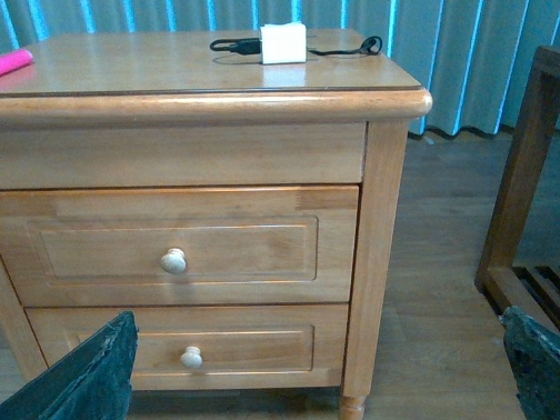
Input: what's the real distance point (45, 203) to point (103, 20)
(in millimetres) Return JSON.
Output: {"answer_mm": 1176}
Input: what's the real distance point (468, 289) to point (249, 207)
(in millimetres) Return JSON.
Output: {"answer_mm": 661}
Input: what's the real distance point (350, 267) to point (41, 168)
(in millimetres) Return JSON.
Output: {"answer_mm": 322}
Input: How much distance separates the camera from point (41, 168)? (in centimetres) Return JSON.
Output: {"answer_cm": 41.2}
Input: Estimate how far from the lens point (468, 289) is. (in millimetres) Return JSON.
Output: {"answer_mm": 916}
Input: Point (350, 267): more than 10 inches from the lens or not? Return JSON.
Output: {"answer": true}
